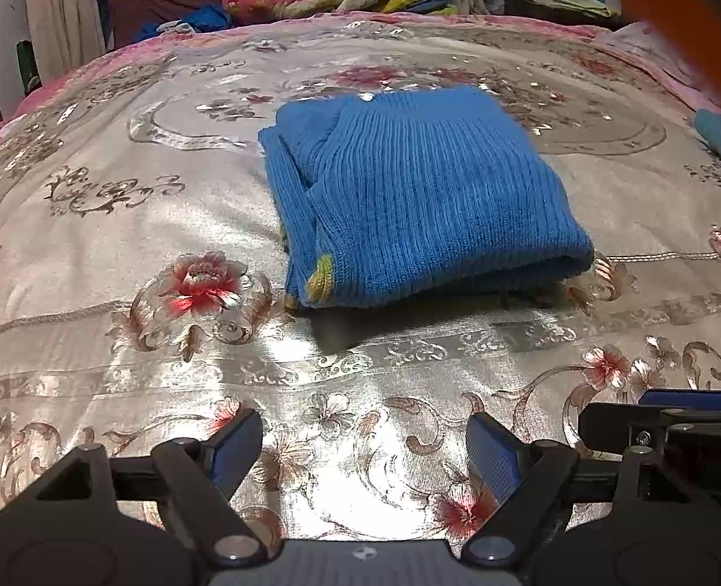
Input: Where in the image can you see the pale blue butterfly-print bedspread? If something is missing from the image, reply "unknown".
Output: unknown
Input: Next: the spot at (278, 432) or the floral bedspread at (127, 263), which is closer to the camera? If something is missing from the image, reply "unknown".
Output: The spot at (278, 432).
